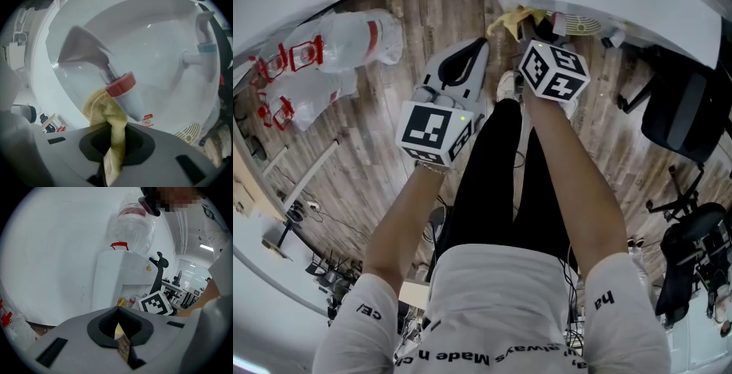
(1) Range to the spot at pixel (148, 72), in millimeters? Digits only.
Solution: 71
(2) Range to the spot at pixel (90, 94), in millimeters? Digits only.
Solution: 92
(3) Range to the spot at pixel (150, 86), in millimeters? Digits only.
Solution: 78
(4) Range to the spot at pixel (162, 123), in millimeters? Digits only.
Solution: 101
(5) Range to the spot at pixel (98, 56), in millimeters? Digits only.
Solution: 69
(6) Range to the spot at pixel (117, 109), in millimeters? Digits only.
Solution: 87
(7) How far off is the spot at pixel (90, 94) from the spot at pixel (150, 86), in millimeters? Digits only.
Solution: 97
